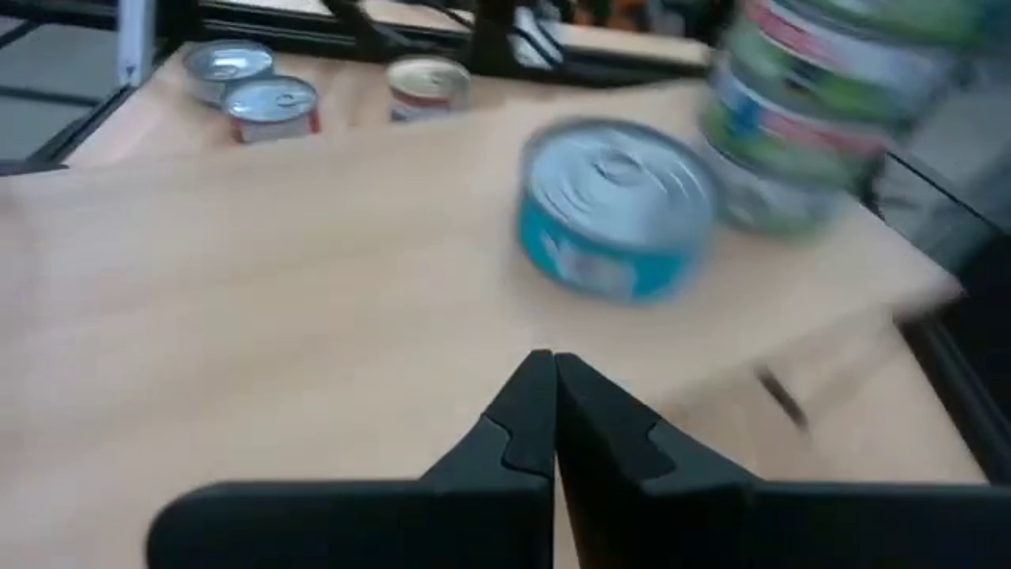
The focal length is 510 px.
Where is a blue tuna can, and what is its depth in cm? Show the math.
Pixel: (616, 204)
Edge pixels: (521, 201), (713, 219)
Size in the image = sqrt((713 - 521)^2 + (219 - 201)^2) = 193 px
Actual size: about 7.7 cm
Distance from the camera = focal length * actual size / size in the image = 510 * 7.7 / 193 = 20.3 cm
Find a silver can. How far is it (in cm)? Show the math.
Pixel: (272, 111)
Edge pixels: (228, 113), (316, 102)
Size in the image = sqrt((316 - 228)^2 + (113 - 102)^2) = 89 px
Actual size: about 7.9 cm
Distance from the camera = focal length * actual size / size in the image = 510 * 7.9 / 89 = 45.3 cm
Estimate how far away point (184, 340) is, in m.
0.17
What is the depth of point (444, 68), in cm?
54.0
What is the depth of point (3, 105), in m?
0.48
